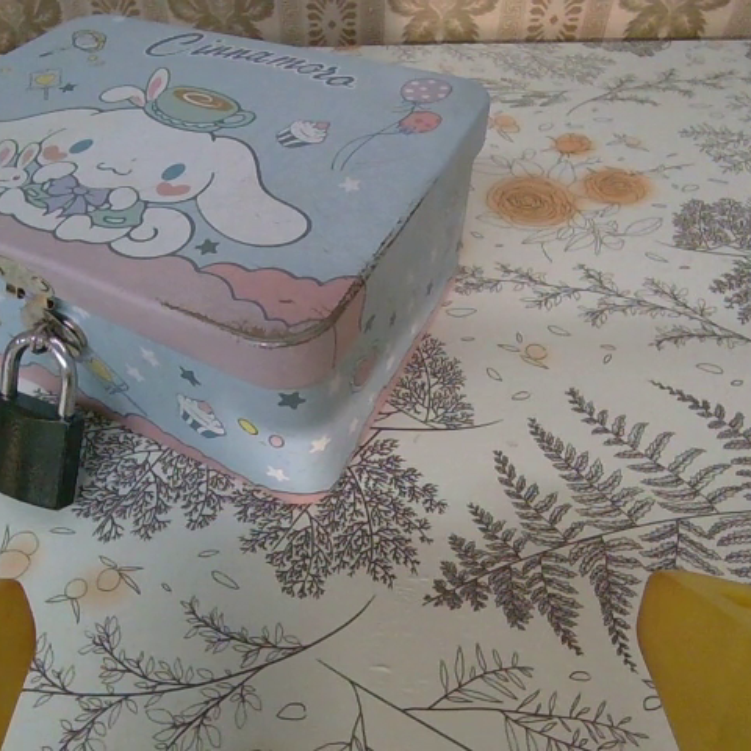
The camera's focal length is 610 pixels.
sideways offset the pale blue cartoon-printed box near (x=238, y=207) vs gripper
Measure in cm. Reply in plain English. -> 2.3 cm to the left to line up with the pale blue cartoon-printed box near (x=238, y=207).
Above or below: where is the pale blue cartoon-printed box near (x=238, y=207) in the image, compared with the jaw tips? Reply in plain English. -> In the image, the pale blue cartoon-printed box near (x=238, y=207) is above the jaw tips.
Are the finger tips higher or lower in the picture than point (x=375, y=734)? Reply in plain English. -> The finger tips are higher in the picture.
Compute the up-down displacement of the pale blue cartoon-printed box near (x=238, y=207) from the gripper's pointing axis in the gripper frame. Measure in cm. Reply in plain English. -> Offset is 4.4 cm up.
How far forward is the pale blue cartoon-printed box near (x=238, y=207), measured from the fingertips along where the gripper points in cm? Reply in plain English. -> Still 9.0 cm.
